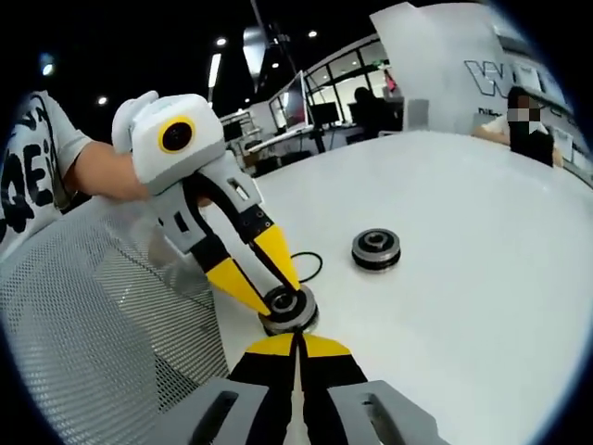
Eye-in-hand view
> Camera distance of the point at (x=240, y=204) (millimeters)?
The point at (x=240, y=204) sits about 136 millimeters away.
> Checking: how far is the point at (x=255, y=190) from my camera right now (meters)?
Roughly 0.142 meters.
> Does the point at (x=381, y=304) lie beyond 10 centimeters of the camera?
yes
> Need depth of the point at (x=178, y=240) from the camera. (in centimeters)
11.8 centimeters, roughly.
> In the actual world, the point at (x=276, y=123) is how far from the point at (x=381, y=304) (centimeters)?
I'd say 509.6 centimeters.
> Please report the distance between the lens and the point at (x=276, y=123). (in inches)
It's roughly 169.6 inches from the lens.
